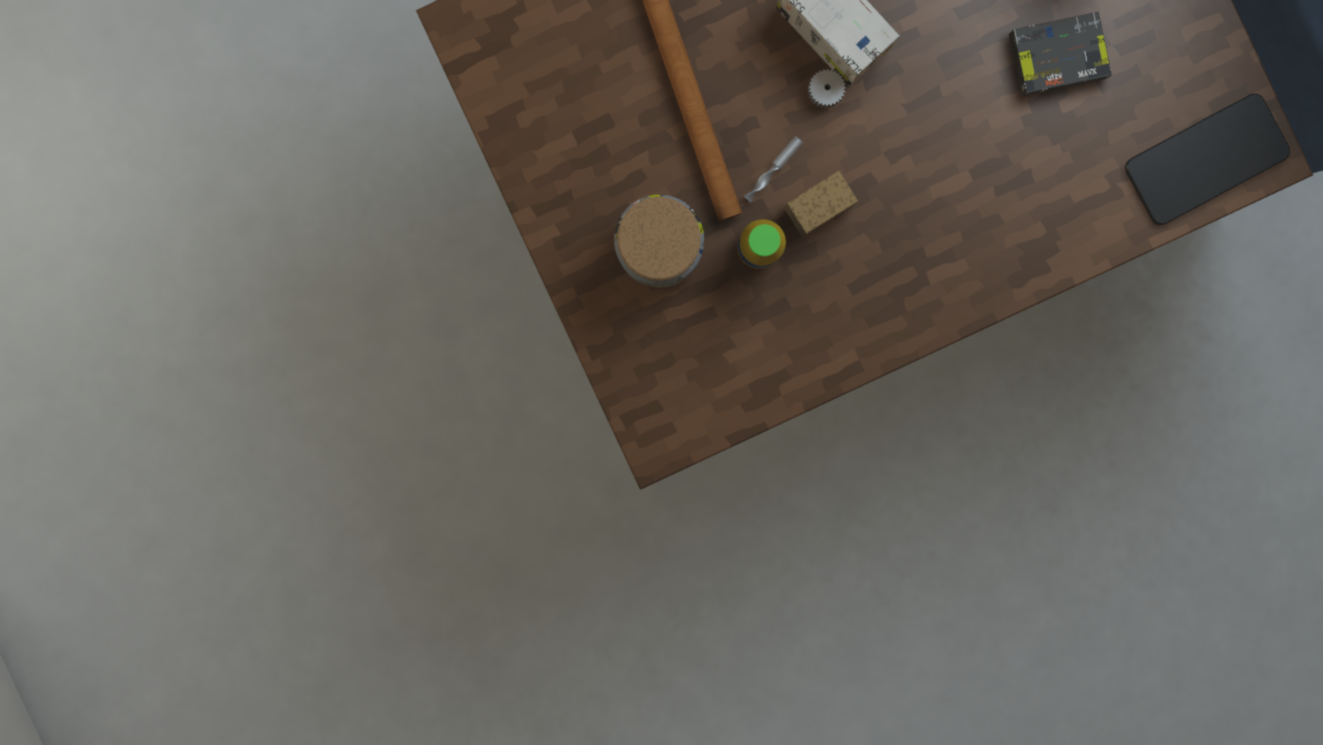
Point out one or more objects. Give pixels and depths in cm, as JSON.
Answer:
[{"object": "jar", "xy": [659, 240], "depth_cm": 174.5}]

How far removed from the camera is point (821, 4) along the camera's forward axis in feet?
5.789

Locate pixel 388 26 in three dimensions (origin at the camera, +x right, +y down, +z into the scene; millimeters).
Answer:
(-373, -473, 2484)

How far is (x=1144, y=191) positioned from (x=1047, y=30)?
0.191 metres

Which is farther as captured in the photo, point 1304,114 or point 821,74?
point 1304,114

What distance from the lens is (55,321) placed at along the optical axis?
2492 mm

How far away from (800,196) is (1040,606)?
0.934 metres

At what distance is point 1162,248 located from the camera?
248.3 centimetres

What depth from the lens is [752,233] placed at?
173.9 centimetres

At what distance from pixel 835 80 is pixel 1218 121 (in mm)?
392

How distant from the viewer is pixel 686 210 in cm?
174.5

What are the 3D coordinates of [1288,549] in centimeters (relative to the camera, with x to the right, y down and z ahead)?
(86.0, 24.3, 248.7)

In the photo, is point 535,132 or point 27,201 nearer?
point 535,132

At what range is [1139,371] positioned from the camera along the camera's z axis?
248.5 cm

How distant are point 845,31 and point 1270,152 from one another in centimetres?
45.9

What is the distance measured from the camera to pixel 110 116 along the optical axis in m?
2.488

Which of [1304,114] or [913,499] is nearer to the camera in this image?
[1304,114]

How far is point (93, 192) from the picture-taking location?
248.9cm
